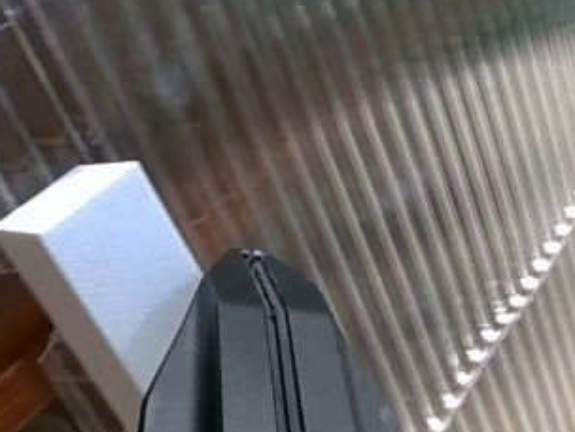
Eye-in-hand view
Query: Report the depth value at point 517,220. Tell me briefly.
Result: The camera is 18.8 cm from point 517,220.
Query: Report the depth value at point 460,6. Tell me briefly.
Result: The camera is 17.0 cm from point 460,6.
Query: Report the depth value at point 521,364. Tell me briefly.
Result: The camera is 21.1 cm from point 521,364.
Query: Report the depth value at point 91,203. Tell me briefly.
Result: The camera is 8.5 cm from point 91,203.
